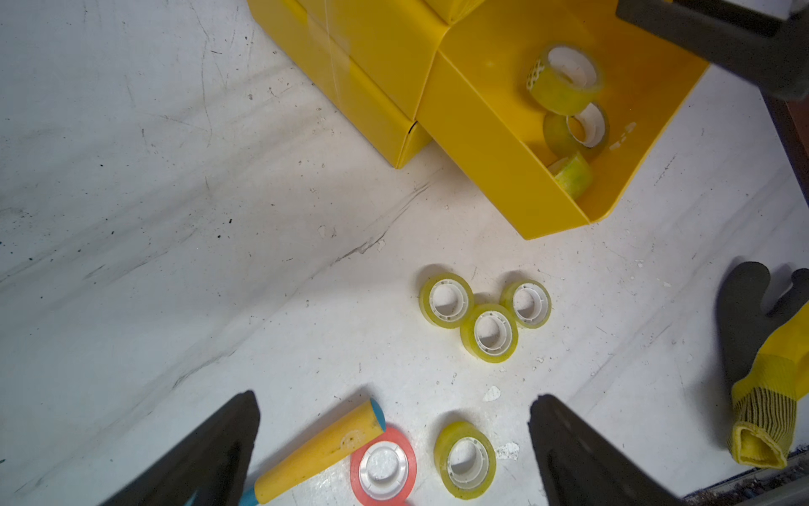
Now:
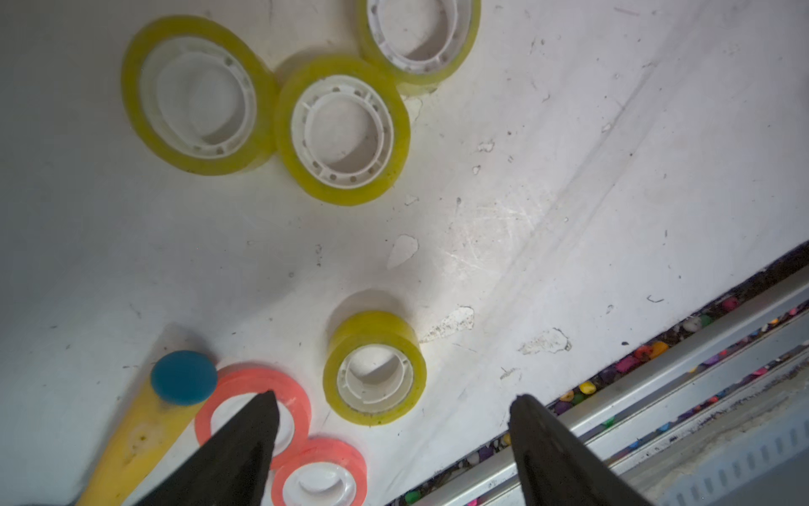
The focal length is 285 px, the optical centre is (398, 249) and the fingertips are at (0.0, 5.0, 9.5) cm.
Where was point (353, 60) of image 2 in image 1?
[504, 308]
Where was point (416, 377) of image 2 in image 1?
[489, 472]
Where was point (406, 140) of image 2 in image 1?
[515, 345]
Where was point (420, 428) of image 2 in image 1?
out of view
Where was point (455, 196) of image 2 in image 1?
[522, 377]
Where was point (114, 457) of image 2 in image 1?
[326, 446]
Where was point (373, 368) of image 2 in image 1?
[457, 462]
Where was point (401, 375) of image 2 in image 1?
[478, 469]
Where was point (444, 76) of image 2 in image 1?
[532, 327]
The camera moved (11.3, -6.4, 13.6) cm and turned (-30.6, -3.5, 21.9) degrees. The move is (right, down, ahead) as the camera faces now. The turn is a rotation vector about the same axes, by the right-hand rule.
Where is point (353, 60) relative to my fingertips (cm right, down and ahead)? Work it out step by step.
Match in image 1: (504, 308)
Lens distortion: small
With the camera's turn undone = (504, 308) rotated by (30.6, 3.5, -21.9) degrees = (518, 101)
Disparity in x = 518 - 353 = 165 px
Pixels from centre = 518 - 398 = 120 px
Depth = (focal length × move right - pixels from centre × move ahead) / disparity = (285 × 11.3 - 120 × 13.6) / 165 = (3220.5 - 1632) / 165 = 1588.5 / 165 = 9.6 cm
Right of the camera ≈ -1.5 cm
Down from the camera ≈ -6.0 cm
Offset = (right, down, depth) - fingertips = (-1.5, -6.0, 9.6) - (0.0, 5.0, 9.5) = (-1.5, -11.0, 0.1) cm
Would closing now pinch that exact spot? no
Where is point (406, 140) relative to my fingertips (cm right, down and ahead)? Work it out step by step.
Match in image 1: (515, 345)
Lens distortion: small
With the camera's turn undone = (515, 345) rotated by (30.6, 3.5, -21.9) degrees = (536, 136)
Disparity in x = 536 - 406 = 130 px
Pixels from centre = 536 - 398 = 138 px
Depth = (focal length × move right - pixels from centre × move ahead) / disparity = (285 × 11.3 - 138 × 13.6) / 130 = (3220.5 - 1876.8) / 130 = 1343.7 / 130 = 10.3 cm
Right of the camera ≈ 0.3 cm
Down from the camera ≈ -3.7 cm
Offset = (right, down, depth) - fingertips = (0.3, -3.7, 10.3) - (0.0, 5.0, 9.5) = (0.3, -8.7, 0.8) cm
Would closing now pinch that exact spot? no
